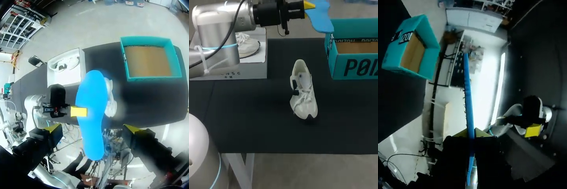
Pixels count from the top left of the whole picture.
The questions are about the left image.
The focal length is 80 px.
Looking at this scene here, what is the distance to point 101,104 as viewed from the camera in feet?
0.638

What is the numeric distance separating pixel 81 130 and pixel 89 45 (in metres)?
1.701

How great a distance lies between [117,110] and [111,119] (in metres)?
0.092

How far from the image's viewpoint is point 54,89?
0.247m

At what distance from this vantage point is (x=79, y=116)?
0.199m

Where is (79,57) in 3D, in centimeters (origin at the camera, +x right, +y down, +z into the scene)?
(-11.1, -28.0, 58.2)

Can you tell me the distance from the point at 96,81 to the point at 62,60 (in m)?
0.588

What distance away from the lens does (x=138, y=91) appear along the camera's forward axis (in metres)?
0.549

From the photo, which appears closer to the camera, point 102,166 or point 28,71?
point 102,166

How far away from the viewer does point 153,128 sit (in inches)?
45.40

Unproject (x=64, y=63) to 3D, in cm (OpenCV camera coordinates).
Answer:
(-26.1, -26.9, 65.5)

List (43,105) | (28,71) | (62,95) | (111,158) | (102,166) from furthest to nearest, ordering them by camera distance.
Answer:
(28,71) → (102,166) → (111,158) → (62,95) → (43,105)

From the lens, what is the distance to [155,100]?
1.663 ft

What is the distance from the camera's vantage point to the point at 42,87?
878 mm

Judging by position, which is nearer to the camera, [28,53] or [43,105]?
[43,105]

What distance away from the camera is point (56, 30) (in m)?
1.806

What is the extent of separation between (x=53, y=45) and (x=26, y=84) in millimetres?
1462
